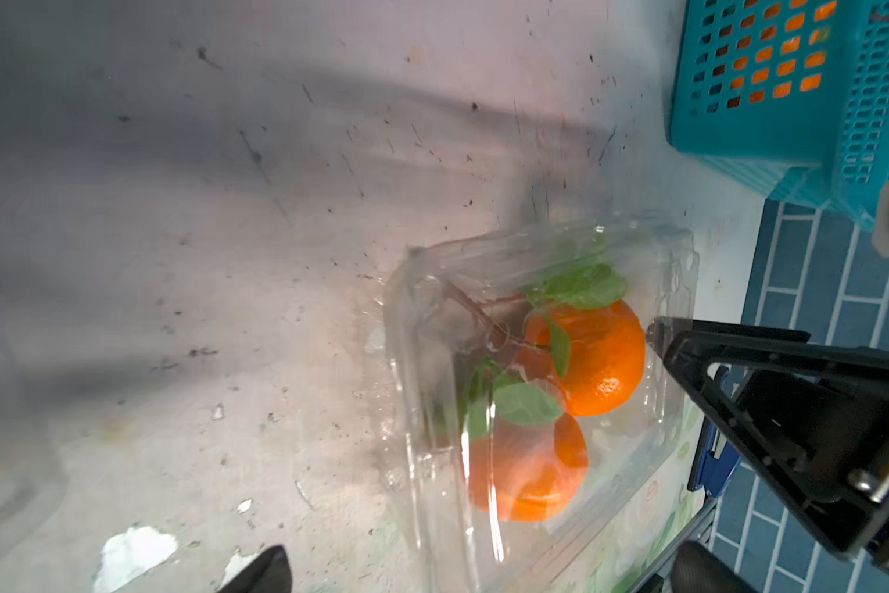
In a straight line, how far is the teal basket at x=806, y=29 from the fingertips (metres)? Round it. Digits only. 0.30
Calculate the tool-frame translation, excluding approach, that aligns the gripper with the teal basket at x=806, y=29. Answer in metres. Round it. 0.18 right, 0.13 up
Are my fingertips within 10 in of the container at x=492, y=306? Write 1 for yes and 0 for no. 1
